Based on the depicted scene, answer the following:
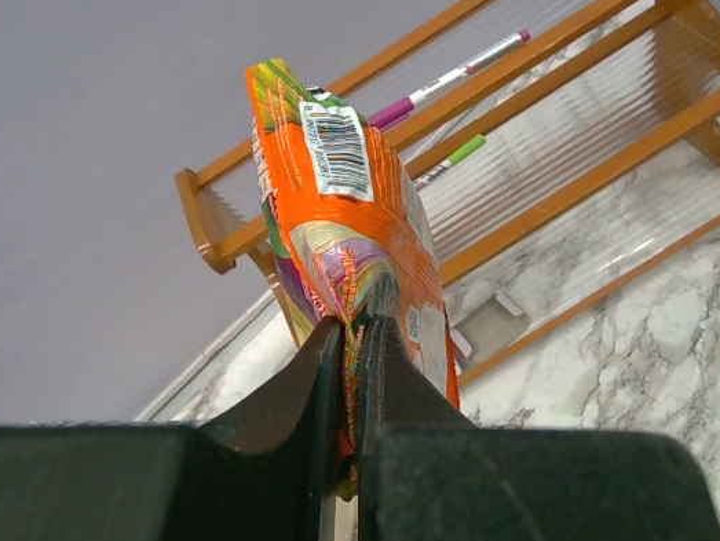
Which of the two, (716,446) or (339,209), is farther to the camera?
(716,446)

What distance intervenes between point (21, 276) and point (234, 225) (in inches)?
9.52

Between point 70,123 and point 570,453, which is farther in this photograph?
point 70,123

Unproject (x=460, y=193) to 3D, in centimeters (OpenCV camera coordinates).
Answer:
(12.8, -9.8, 68.3)

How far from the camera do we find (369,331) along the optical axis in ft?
0.42

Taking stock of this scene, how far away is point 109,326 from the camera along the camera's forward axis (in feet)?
2.10

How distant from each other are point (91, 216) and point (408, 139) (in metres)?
0.34

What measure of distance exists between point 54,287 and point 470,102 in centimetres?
45.6

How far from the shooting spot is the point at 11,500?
1.25 inches

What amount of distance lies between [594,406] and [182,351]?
1.688 ft

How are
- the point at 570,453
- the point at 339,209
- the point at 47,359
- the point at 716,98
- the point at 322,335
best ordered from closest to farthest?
the point at 570,453 → the point at 322,335 → the point at 339,209 → the point at 716,98 → the point at 47,359

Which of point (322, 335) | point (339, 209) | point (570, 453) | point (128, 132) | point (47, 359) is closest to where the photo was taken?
point (570, 453)

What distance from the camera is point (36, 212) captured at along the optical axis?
1.675ft

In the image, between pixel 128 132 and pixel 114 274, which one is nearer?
pixel 128 132

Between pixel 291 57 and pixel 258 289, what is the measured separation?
316 millimetres

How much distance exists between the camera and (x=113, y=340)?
25.76 inches

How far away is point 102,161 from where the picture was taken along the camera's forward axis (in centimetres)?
52.0

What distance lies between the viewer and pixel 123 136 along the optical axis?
1.699ft

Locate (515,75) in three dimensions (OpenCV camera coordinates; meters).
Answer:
(0.113, -0.141, 0.382)

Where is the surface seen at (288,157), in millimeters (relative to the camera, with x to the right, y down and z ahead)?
(-20, -32, 155)

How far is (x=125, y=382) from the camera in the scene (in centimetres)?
70.4

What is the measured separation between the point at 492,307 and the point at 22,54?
19.67 inches

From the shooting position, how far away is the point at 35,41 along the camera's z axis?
0.43 m
